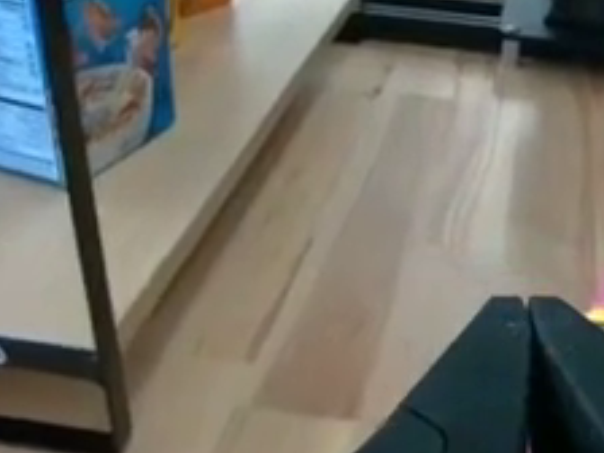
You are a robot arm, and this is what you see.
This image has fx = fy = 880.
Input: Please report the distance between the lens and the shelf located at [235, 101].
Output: approx. 43.6 cm
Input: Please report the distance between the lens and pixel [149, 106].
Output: approx. 39.8 cm
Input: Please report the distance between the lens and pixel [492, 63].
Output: approx. 59.2 cm
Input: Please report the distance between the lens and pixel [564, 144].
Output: approx. 49.2 cm
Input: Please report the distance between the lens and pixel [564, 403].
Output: approx. 8.0 cm
